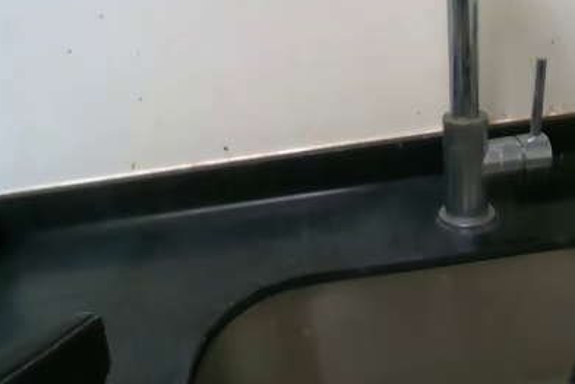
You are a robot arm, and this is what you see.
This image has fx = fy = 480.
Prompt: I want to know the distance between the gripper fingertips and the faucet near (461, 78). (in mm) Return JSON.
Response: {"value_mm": 321}

